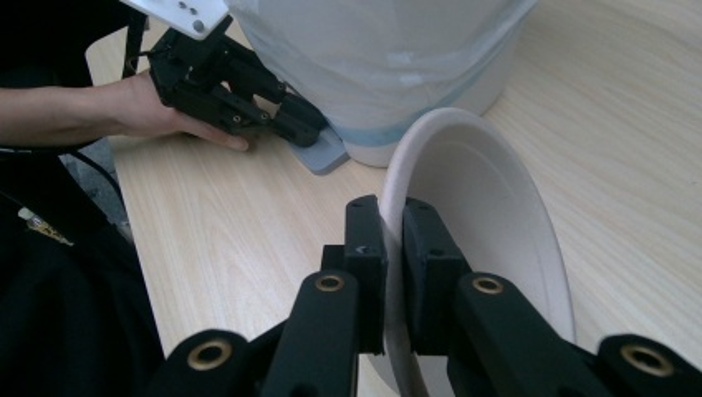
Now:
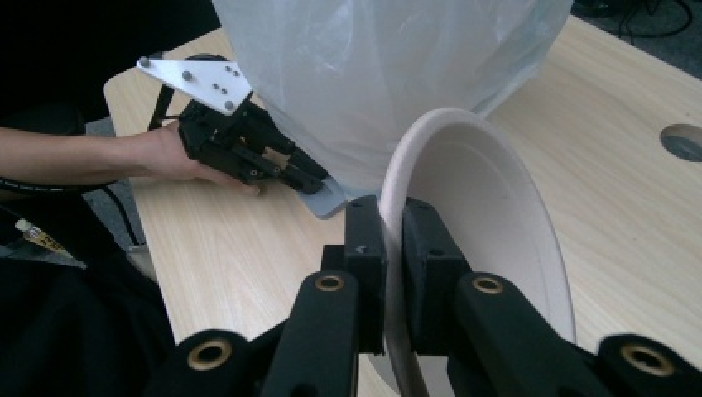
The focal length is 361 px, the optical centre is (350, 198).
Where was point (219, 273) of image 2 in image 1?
[203, 238]
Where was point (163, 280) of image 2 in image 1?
[141, 248]
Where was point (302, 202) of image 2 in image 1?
[295, 156]
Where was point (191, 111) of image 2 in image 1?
[161, 46]
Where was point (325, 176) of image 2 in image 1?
[322, 126]
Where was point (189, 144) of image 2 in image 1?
[160, 85]
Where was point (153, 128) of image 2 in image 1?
[126, 76]
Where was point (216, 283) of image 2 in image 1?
[199, 249]
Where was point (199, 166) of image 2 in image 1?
[176, 115]
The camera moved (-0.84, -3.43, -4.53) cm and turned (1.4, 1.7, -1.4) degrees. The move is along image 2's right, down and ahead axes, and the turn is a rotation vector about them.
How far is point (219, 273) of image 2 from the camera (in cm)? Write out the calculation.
In image 1: (203, 238)
Lens distortion: small
Corrected for the turn = (203, 238) rotated by (-1.4, -1.7, 1.4) degrees = (189, 244)
Parallax in x = 189 − 219 = -30 px
Pixels from centre = 189 − 350 = -161 px
Depth = (focal length × move right − pixels from centre × move ahead) / parallax = (361 × (-0.84) − (-161) × (-4.53)) / (-30) = (-303.24 − 729.33) / (-30) = -1032.57 / (-30) = 34.4 cm
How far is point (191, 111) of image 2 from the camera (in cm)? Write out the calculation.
In image 1: (161, 46)
Lens distortion: small
Corrected for the turn = (161, 46) rotated by (-1.4, -1.7, 1.4) degrees = (153, 49)
Parallax in y = 49 − 111 = -62 px
Pixels from centre = 49 − 198 = -149 px
Depth = (focal length × move down − pixels from centre × move ahead) / parallax = (361 × (-3.43) − (-149) × (-4.53)) / (-62) = (-1238.23 − 674.97) / (-62) = -1913.2 / (-62) = 30.9 cm
